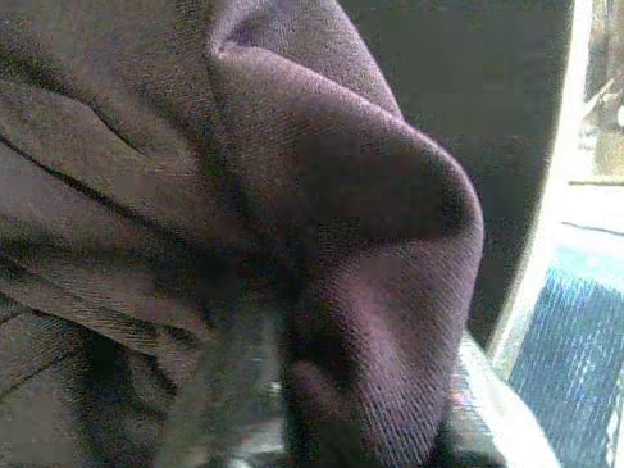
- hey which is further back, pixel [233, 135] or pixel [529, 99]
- pixel [529, 99]
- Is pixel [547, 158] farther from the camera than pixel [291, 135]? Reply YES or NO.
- YES
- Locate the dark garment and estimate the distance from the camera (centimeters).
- [254, 186], 7.9 cm
